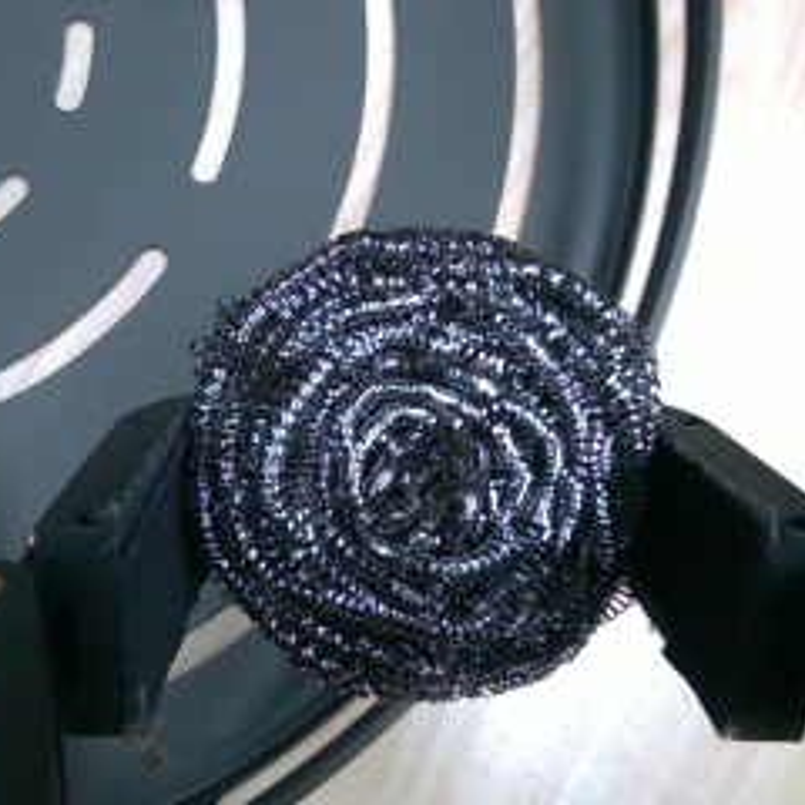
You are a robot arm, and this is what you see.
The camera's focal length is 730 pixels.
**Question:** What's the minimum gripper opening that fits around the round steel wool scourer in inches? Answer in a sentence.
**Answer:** My estimate is 1.9 inches.

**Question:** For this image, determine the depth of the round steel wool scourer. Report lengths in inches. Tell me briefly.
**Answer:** Roughly 2.8 inches from the viewpoint.

